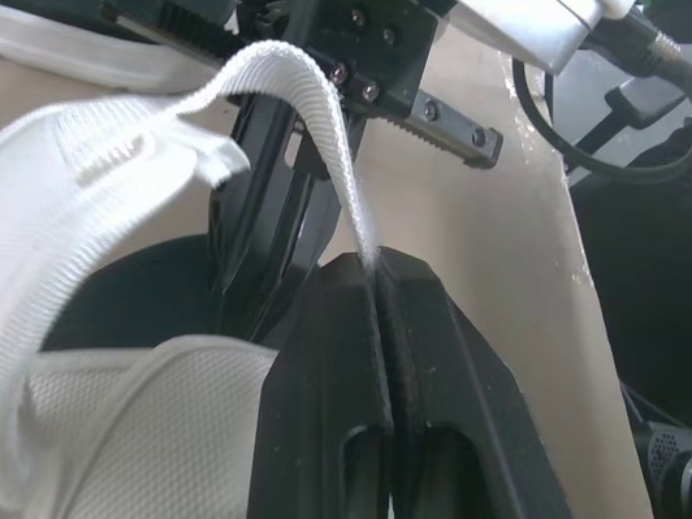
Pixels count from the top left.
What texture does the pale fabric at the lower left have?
Small, bumpy mesh-like weave
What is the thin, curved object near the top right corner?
It is a black cable.
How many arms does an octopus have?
Eight arms
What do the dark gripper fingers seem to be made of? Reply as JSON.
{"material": "plastic"}
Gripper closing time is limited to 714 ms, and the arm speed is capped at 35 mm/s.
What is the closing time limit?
The gripper closing time limit is 714 ms.
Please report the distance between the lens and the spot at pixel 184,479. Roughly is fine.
About 8 centimetres
